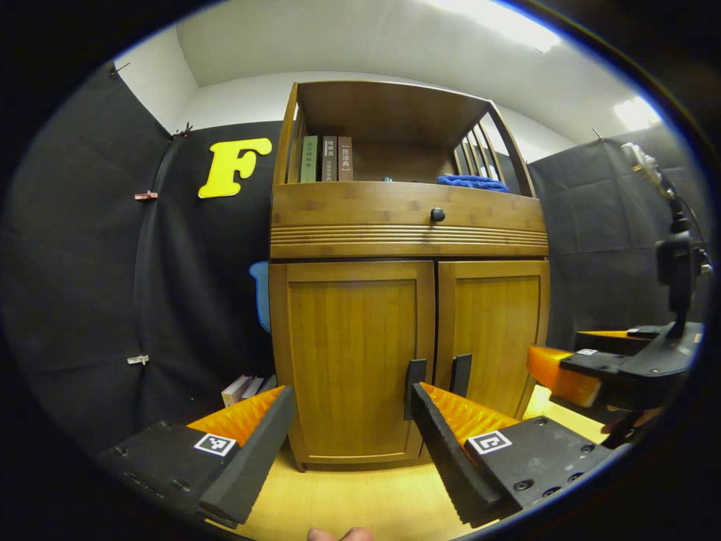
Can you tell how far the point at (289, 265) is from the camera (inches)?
Around 15.0 in.
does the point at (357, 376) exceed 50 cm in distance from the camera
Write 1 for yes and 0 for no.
0
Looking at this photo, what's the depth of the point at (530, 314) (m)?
Around 0.408 m.
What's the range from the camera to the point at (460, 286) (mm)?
Around 402 mm.
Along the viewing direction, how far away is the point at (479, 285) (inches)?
Around 15.9 in.
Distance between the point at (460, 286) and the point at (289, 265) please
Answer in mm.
Around 299 mm.
